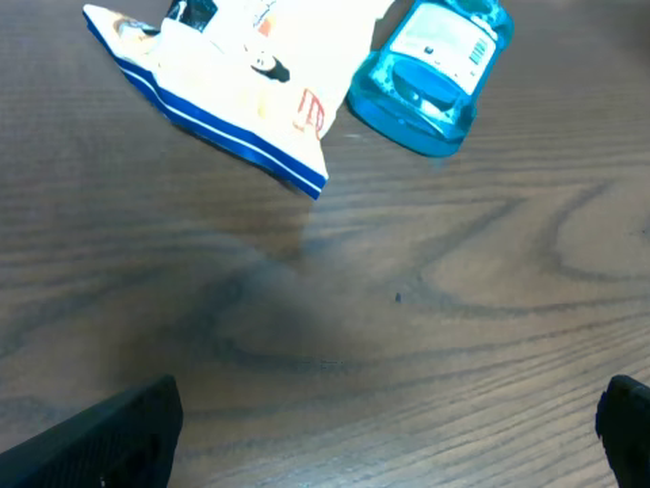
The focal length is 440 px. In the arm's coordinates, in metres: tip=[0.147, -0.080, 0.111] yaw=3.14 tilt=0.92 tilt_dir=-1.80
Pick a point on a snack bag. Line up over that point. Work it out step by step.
Snack bag: pixel (244, 65)
Spot straight below the gripper: (309, 425)
Offset right in the image ≈ -0.050 m
Offset up in the image ≈ 0.152 m
Image right, in the arm's axes = (cos(yaw), sin(yaw)) = (cos(3.14), sin(3.14)) = (-1.000, 0.002)
Image up, in the arm's axes = (-sin(yaw), cos(yaw)) = (-0.002, -1.000)
Move = offset right × image right + offset up × image up = -0.050 × (-1.000, 0.002) + 0.152 × (-0.002, -1.000) = (0.050, -0.152) m
Goal = tip + move = (0.147, -0.080) + (0.050, -0.152) = (0.197, -0.232) m
Length of the move = √(0.050² + (-0.152)²) = 0.160 m
Lined up before moving (within 0.02 m)? 0.160 ≥ 0.02, so no
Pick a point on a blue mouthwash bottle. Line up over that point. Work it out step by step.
Blue mouthwash bottle: pixel (419, 80)
Spot straight below the gripper: (309, 425)
Offset right in the image ≈ 0.044 m
Offset up in the image ≈ 0.188 m
Image right, in the arm's axes = (cos(yaw), sin(yaw)) = (cos(3.14), sin(3.14)) = (-1.000, 0.002)
Image up, in the arm's axes = (-sin(yaw), cos(yaw)) = (-0.002, -1.000)
Move = offset right × image right + offset up × image up = 0.044 × (-1.000, 0.002) + 0.188 × (-0.002, -1.000) = (-0.044, -0.188) m
Goal = tip + move = (0.147, -0.080) + (-0.044, -0.188) = (0.103, -0.268) m
Length of the move = √((-0.044)² + (-0.188)²) = 0.193 m
Lined up before moving (within 0.02 m)? 0.193 ≥ 0.02, so no
